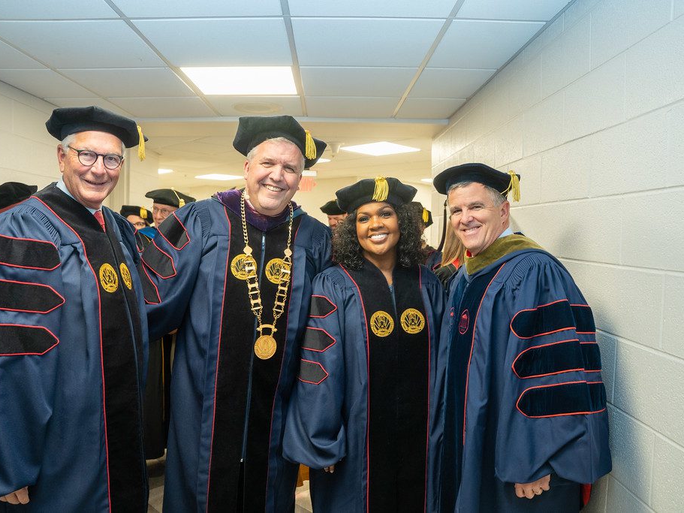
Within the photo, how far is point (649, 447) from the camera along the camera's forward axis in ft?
4.50

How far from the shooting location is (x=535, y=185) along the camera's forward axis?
217 centimetres

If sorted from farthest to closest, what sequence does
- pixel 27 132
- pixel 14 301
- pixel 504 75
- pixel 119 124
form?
pixel 27 132, pixel 504 75, pixel 119 124, pixel 14 301

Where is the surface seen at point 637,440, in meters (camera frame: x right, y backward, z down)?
(0.97, -1.43, 0.61)

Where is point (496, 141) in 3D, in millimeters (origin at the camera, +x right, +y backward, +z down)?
(987, -2750, -735)

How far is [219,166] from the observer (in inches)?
284

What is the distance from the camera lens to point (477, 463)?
4.68ft

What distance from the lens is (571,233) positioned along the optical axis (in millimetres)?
1848

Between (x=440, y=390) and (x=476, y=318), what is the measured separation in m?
0.39

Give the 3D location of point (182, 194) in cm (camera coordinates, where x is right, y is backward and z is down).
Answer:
(-150, -390, -57)

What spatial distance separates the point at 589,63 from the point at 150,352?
9.38ft

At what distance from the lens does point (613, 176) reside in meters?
1.55

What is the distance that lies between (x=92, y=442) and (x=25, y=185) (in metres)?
1.81

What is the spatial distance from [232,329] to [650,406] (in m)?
1.41

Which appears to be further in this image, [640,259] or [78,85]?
[78,85]

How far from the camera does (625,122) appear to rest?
1490mm

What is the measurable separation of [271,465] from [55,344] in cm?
88

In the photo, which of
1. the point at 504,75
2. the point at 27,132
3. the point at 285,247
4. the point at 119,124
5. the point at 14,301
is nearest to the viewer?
the point at 14,301

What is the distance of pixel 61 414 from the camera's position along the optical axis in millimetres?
1228

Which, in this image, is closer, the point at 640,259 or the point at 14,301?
the point at 14,301

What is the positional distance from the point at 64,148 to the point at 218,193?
0.57m

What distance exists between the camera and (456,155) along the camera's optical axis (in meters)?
3.68

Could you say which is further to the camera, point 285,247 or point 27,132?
point 27,132
